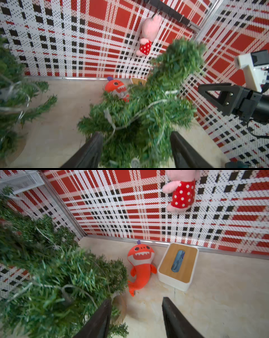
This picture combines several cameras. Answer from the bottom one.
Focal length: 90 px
the orange shark toy @ (141,266) left or right of hand ... right
depth reading for the tissue box @ (178,266) ... 37.7 centimeters
the tissue box @ (178,266) offset left or right of the jaws ... right 17.2 centimeters
remaining fingertip advance to the orange shark toy @ (141,266) ... 27.2 centimeters
